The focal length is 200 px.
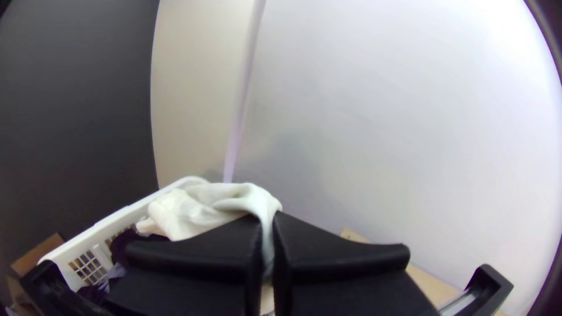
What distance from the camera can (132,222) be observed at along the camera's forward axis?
0.402 meters

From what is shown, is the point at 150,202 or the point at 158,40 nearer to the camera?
the point at 150,202

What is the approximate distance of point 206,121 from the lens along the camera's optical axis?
0.659 meters

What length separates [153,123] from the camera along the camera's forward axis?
34.52 inches

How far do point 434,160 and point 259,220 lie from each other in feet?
1.576

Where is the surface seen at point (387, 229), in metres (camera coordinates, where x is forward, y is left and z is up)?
(0.489, -0.352, -0.196)

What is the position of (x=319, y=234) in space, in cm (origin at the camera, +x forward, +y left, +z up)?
(6.1, -1.7, -2.4)

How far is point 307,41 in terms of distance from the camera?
15.99 inches

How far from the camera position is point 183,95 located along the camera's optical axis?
0.675m

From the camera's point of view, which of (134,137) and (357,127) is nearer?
(357,127)

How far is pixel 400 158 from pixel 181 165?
849 millimetres

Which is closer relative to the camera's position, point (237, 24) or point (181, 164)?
point (237, 24)

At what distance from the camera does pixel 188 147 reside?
780 mm

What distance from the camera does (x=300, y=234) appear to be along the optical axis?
0.204ft

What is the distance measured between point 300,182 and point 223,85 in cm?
37.0

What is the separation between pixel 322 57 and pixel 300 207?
1.451 ft

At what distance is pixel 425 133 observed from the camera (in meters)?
0.347

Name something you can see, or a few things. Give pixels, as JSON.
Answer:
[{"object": "whitish cloth", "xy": [222, 202]}]
